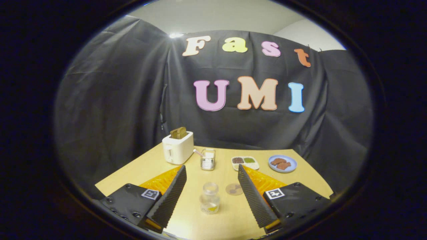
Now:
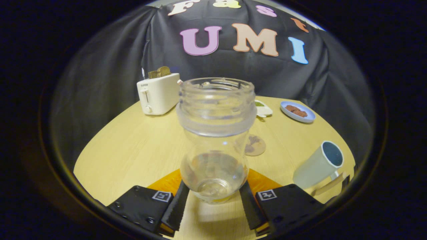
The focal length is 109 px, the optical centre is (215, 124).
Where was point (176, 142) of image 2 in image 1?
[191, 187]
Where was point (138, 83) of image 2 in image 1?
[163, 141]
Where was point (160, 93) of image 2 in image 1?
[180, 151]
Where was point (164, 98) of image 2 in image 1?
[182, 154]
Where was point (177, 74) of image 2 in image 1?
[192, 134]
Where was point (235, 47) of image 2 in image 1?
[238, 105]
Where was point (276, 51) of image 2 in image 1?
[275, 105]
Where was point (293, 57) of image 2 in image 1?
[290, 107]
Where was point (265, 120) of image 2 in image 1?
hidden
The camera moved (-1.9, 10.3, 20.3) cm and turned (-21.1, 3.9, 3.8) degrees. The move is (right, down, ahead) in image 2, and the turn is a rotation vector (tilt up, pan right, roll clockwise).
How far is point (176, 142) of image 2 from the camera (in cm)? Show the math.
In image 1: (191, 187)
Lens distortion: too large to triangulate
Estimated depth ≈ 26.7 cm
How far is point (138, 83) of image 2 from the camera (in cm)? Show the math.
In image 1: (163, 141)
Lens distortion: too large to triangulate
Estimated depth ≈ 31.4 cm
